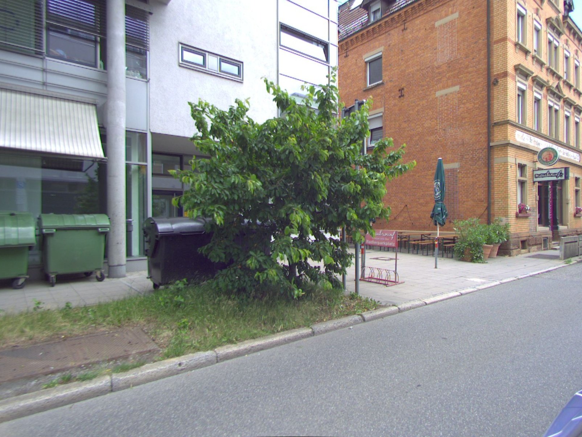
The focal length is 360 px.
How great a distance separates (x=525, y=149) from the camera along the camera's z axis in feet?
49.2

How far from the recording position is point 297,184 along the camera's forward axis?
565 centimetres

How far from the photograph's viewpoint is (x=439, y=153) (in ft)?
53.8

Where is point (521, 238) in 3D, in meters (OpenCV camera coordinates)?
(9.32, 0.78, 14.45)

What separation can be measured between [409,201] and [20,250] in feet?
50.4

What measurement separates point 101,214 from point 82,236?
26.2 inches

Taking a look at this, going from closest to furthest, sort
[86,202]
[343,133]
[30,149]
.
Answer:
1. [343,133]
2. [30,149]
3. [86,202]

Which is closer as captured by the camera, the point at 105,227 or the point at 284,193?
the point at 284,193

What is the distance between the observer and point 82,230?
7.86 meters

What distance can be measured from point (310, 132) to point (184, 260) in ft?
11.0

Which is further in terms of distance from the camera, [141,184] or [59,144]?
[141,184]

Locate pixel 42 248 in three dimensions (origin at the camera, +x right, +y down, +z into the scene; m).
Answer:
(-5.27, 0.61, 7.75)

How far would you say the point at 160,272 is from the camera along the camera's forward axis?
6651 millimetres

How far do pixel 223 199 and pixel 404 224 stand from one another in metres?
14.3

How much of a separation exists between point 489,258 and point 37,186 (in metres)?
14.2

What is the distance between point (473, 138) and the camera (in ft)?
49.8

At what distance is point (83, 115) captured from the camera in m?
8.32

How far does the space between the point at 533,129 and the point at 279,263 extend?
15.3 m

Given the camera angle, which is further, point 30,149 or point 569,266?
point 569,266

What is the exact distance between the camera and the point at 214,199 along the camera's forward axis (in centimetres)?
526

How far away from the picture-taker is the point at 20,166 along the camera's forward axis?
8.31m

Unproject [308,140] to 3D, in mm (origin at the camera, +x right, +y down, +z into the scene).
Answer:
(262, -1117, 5358)

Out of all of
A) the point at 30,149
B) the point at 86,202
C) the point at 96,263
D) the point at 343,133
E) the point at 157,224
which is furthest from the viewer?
the point at 86,202
